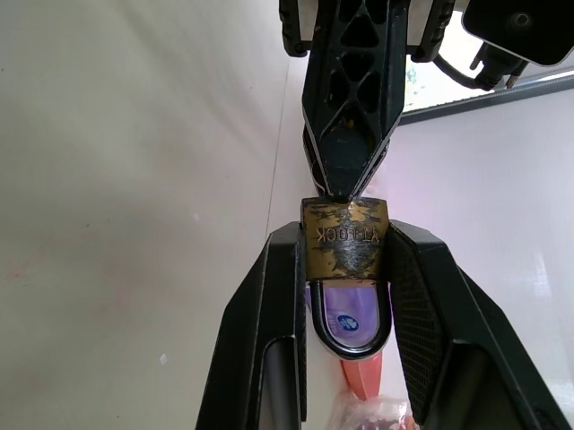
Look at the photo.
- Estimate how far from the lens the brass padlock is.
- Approximately 95 millimeters
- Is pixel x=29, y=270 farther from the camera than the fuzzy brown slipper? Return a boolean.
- No fuzzy brown slipper in this image
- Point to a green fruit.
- Green fruit not visible
